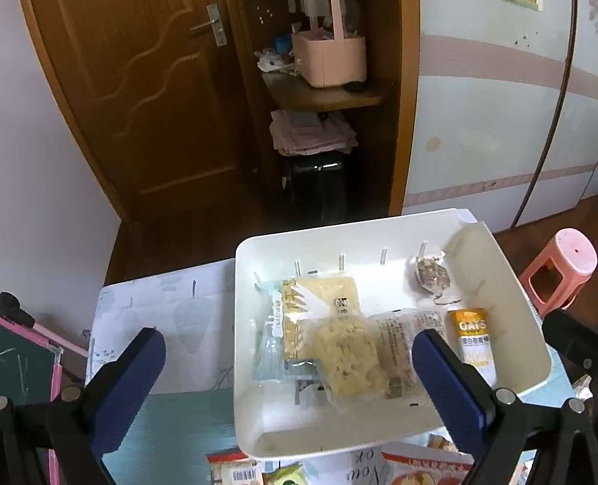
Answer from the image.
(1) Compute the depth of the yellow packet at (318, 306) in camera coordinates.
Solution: 34.1 centimetres
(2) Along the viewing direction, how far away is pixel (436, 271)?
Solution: 36.4 centimetres
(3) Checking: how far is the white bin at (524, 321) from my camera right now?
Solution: 25.2 centimetres
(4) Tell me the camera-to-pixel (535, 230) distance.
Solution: 125.0 centimetres
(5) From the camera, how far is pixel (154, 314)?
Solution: 39.5 centimetres
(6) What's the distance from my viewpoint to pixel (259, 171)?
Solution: 149.4 centimetres
